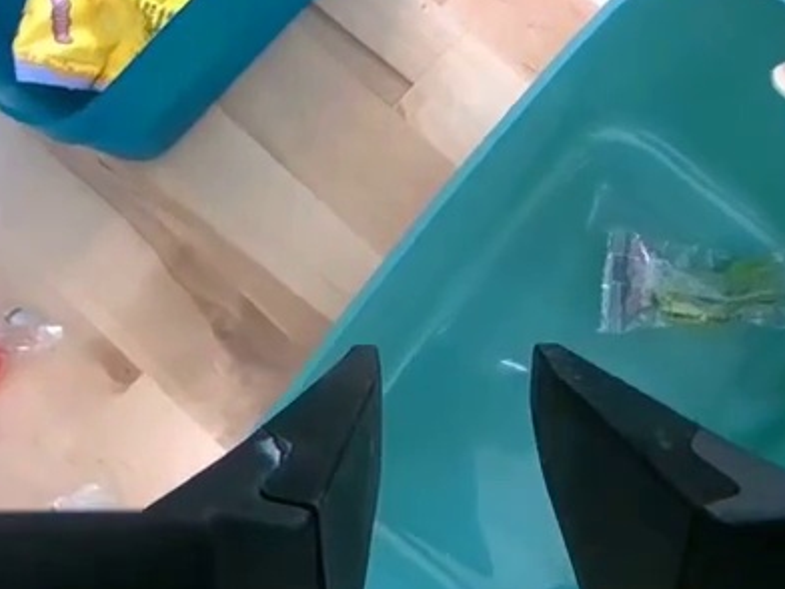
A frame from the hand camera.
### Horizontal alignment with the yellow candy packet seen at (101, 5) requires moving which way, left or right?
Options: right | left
left

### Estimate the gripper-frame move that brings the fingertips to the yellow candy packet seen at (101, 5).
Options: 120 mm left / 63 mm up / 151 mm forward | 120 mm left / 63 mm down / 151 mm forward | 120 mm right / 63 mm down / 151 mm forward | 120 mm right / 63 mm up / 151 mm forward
120 mm left / 63 mm up / 151 mm forward

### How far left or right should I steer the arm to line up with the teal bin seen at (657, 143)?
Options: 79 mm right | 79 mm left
79 mm right

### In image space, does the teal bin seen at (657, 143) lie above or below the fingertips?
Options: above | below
above

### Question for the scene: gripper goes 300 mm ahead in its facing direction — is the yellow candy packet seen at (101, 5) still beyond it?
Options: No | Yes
No

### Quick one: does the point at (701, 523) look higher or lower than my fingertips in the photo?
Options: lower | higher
lower

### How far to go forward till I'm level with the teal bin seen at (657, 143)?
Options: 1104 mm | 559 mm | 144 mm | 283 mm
144 mm

